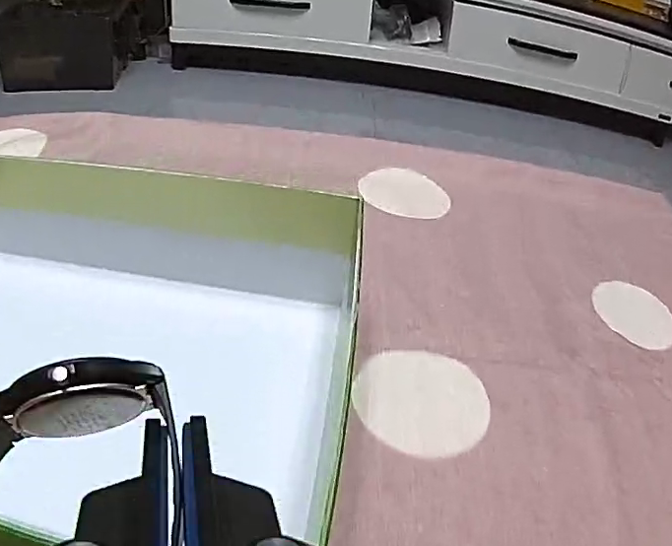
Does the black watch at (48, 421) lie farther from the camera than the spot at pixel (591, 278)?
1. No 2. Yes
1
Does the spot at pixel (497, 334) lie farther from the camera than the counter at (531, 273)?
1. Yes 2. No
2
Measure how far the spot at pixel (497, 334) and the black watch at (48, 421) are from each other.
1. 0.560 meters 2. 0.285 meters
2
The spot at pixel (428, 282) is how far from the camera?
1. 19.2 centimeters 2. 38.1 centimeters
2
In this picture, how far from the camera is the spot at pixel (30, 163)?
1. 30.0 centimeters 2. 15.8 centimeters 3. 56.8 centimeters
1
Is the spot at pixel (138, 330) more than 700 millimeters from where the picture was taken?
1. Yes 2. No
2
